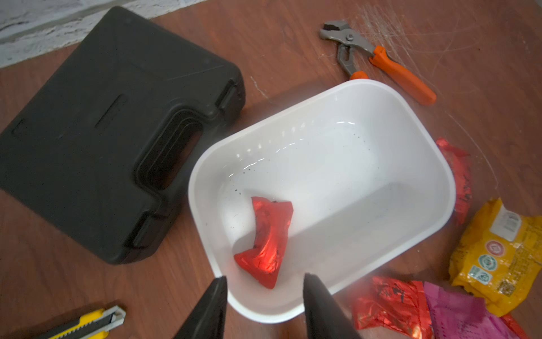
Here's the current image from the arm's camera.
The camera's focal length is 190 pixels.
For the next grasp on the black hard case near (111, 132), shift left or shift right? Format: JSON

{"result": "left"}

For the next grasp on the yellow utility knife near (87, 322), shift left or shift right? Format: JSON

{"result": "left"}

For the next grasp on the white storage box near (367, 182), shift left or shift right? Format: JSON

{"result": "right"}

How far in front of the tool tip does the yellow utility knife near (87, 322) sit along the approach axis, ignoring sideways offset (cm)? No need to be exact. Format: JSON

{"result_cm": 5}

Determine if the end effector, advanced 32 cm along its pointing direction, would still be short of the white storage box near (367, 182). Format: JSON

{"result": false}

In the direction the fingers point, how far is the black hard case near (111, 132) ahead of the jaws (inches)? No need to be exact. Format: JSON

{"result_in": 5}

